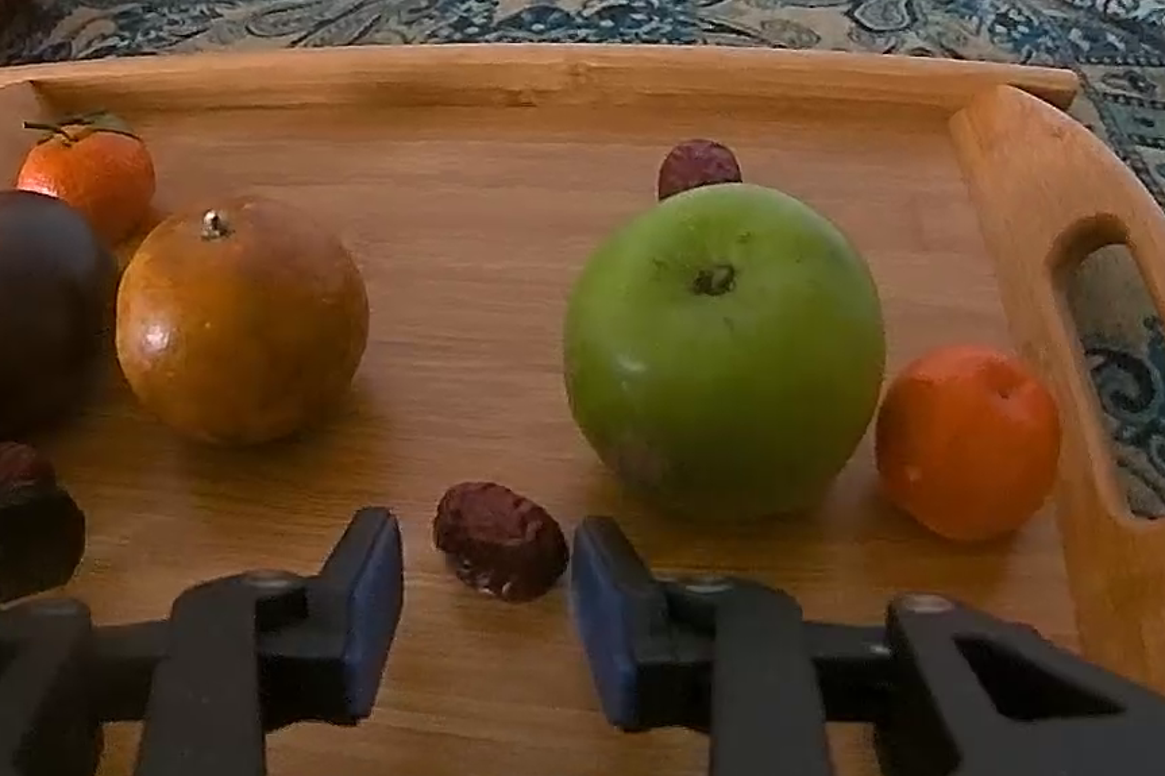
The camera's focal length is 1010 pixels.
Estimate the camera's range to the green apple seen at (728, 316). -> 15.9cm
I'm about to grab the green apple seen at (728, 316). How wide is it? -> 5.5cm
